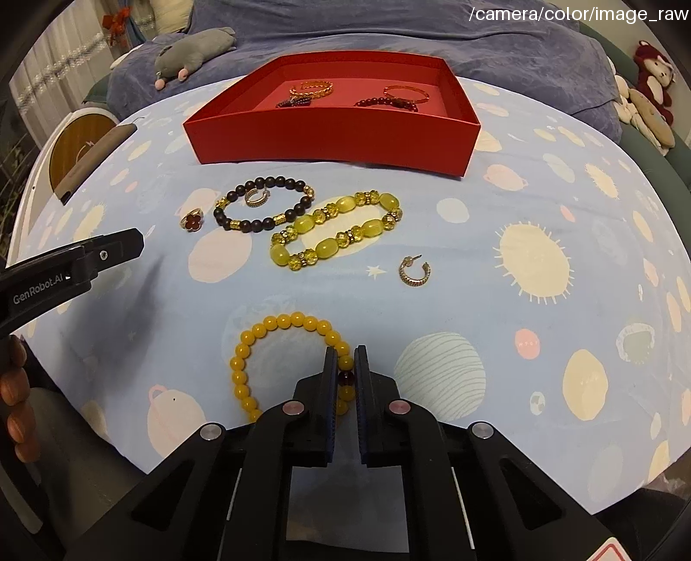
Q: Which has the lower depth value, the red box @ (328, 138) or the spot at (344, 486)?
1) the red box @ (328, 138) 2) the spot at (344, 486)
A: 2
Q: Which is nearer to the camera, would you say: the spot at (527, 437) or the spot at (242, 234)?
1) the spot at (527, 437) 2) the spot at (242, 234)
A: 1
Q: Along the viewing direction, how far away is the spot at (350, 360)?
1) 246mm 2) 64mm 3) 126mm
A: 3
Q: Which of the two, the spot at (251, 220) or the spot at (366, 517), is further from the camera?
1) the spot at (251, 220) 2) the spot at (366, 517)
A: 1
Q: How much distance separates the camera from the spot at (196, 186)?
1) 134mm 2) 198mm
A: 2
